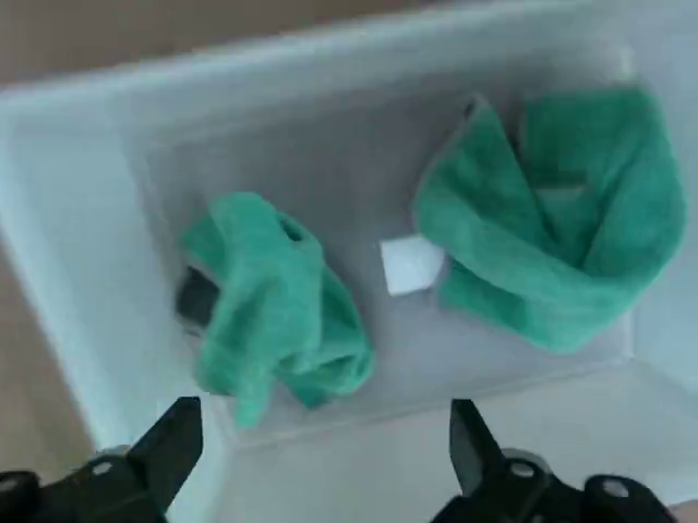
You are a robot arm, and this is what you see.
Need depth of the box @ (360, 430) from the camera.
=> 0.29 m.
What's the distance from my viewpoint to the spot at pixel (99, 94)?
=> 0.16 m.
How far does the camera sit from the spot at pixel (517, 41)?
=> 0.23 m.
Under 0.4 m from the camera, the spot at pixel (589, 408)? True or false?
=> True.
Tell me the distance from the viewpoint to the spot at pixel (375, 199).
=> 0.25 m.
Compute the depth of the spot at pixel (442, 291) in camera coordinates.
=> 0.27 m.
How far from the camera would you say the spot at pixel (122, 147) is?
=> 0.22 m.
Check whether the distance from the camera to the spot at pixel (169, 319) is below 0.1 m. True or false?
=> False.
